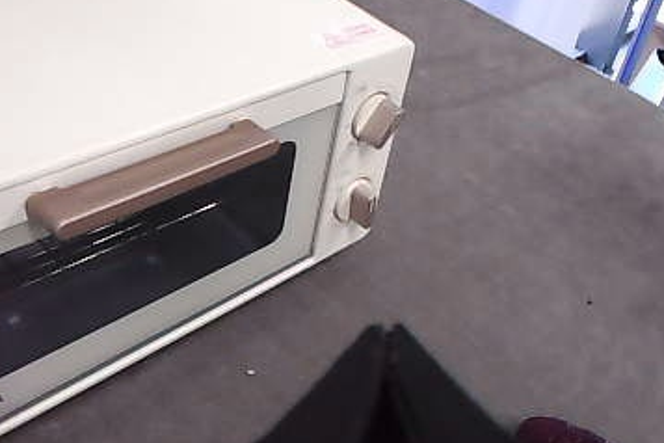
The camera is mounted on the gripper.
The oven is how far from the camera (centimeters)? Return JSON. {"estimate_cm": 41.5}
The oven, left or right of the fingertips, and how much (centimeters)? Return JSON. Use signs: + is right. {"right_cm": -14.5}
